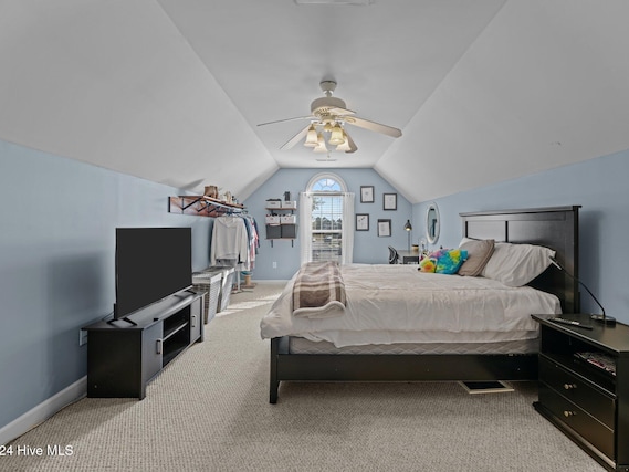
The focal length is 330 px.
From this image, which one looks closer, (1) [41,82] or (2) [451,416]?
(1) [41,82]

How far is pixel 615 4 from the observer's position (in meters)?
1.43

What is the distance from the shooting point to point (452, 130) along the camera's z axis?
334 cm

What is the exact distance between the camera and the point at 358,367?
235 cm

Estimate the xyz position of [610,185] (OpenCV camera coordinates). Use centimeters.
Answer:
(201, -34, 218)

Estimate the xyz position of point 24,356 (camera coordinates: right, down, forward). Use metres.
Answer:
(-1.72, 0.72, 2.05)

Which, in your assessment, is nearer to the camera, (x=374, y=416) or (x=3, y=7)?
(x=3, y=7)

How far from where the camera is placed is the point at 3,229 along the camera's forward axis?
191 centimetres

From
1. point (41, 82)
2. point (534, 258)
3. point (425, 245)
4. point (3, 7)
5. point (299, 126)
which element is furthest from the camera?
point (425, 245)

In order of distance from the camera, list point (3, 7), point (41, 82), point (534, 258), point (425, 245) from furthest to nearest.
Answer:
1. point (425, 245)
2. point (534, 258)
3. point (41, 82)
4. point (3, 7)

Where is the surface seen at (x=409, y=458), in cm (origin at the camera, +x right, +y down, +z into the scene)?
(51, 119, 177)

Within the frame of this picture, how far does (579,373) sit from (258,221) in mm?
5861

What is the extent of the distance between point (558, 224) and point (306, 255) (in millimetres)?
4890

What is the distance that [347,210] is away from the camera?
271 inches

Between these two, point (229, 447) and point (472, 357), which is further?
point (472, 357)

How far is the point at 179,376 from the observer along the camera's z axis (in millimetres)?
2789

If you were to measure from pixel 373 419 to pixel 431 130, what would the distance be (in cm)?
295

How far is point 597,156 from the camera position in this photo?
2278mm

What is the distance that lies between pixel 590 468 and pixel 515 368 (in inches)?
27.8

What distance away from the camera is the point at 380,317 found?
90.8 inches

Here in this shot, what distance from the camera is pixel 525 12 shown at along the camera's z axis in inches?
68.6

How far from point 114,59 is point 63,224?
1.16 metres

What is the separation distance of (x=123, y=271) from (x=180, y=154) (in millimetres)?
1510
